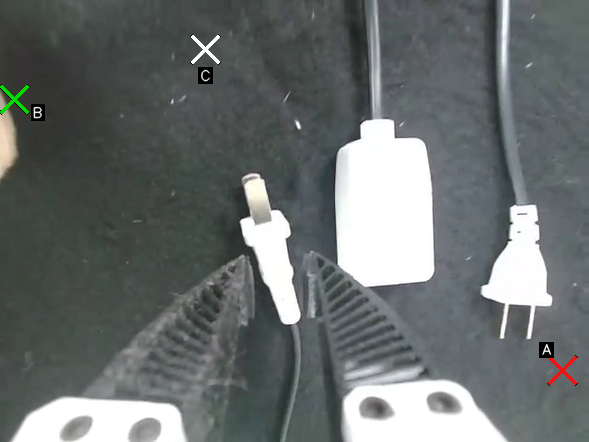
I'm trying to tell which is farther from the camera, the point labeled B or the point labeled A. Probably the point labeled A.
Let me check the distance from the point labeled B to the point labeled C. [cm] Approximately 6.3cm.
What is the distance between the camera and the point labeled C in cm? I'd say 14.4cm.
